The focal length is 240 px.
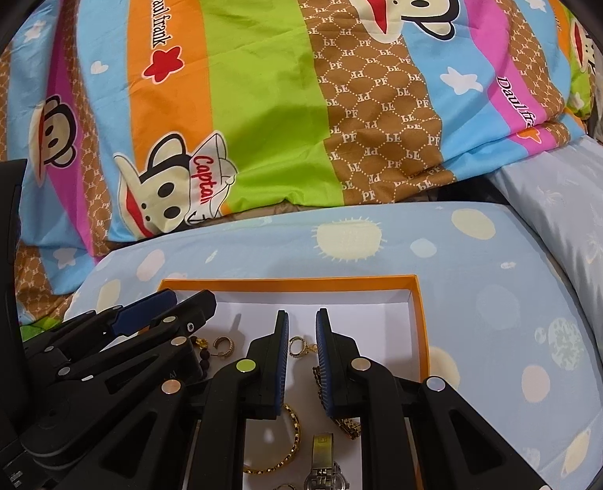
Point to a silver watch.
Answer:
(326, 478)

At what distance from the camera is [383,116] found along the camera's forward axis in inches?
10.67

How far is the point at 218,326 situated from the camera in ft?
0.61

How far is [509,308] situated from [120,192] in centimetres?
51.3

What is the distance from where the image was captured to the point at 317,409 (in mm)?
127

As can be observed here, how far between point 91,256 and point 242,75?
1.544ft

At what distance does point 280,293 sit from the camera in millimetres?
186

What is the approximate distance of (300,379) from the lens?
144 mm

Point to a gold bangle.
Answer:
(291, 439)

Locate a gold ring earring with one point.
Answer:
[297, 344]

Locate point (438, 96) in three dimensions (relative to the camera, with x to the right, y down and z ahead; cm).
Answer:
(18.0, -19.9, 24.2)

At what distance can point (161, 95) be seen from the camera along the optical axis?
266mm

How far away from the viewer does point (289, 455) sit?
4.14 inches

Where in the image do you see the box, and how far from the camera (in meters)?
(300,283), 0.178 meters

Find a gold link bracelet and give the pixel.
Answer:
(347, 423)

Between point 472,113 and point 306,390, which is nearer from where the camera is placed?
point 306,390

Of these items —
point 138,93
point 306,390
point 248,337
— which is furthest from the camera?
point 138,93

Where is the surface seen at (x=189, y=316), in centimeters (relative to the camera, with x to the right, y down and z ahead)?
(-6.2, 3.9, 12.1)

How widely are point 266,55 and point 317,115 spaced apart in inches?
4.66

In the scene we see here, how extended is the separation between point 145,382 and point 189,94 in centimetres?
35.2

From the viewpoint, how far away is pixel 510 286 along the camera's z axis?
0.15 meters

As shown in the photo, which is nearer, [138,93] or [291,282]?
[291,282]
